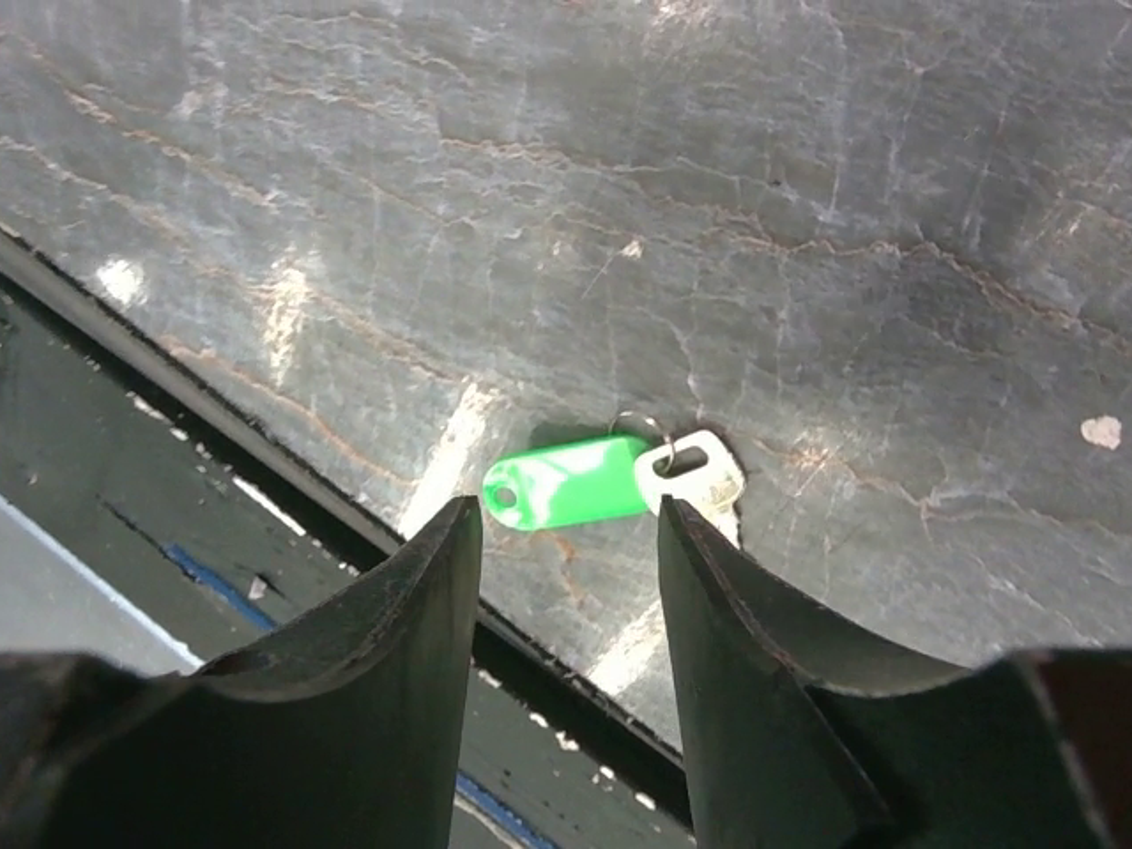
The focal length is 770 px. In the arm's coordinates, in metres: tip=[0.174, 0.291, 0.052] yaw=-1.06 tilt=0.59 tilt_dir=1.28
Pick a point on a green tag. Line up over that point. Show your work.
Green tag: pixel (552, 487)
Where the gripper would land: (645, 425)
Gap right in the image ≈ -0.020 m
Gap up in the image ≈ -0.017 m
Image right, in the arm's axes = (cos(yaw), sin(yaw)) = (cos(-1.06), sin(-1.06)) = (0.489, -0.872)
Image up, in the arm's axes = (-sin(yaw), cos(yaw)) = (0.872, 0.489)
Move = gap right × image right + gap up × image up = -0.020 × (0.489, -0.872) + (-0.017) × (0.872, 0.489) = (-0.025, 0.009) m
Target = tip + move = (0.174, 0.291) + (-0.025, 0.009) = (0.149, 0.300) m
Length of the move = √((-0.025)² + 0.009²) = 0.027 m
Lined up before moving (within 0.02 m)? 0.027 ≥ 0.02, so no
